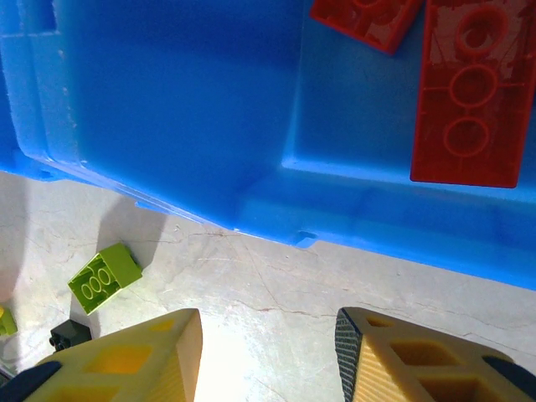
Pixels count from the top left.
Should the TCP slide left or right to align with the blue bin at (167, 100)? Left
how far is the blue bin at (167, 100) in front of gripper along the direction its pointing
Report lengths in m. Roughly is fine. 0.02 m
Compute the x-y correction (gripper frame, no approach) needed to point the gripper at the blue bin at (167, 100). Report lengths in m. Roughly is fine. 0.03 m left, 0.06 m up
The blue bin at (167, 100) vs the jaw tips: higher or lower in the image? Higher
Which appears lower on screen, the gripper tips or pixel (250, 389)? Pixel (250, 389)
